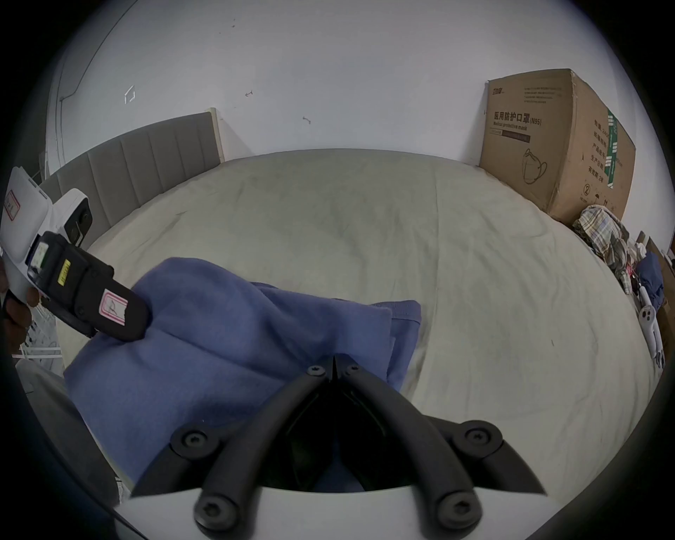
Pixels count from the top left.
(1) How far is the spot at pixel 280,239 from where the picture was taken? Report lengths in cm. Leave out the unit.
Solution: 23.3
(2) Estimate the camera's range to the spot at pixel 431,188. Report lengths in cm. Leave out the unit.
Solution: 37.7
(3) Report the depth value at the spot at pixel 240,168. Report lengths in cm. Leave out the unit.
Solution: 67.1
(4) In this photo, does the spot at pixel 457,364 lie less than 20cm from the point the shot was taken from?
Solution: yes
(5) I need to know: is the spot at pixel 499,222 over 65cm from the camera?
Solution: no
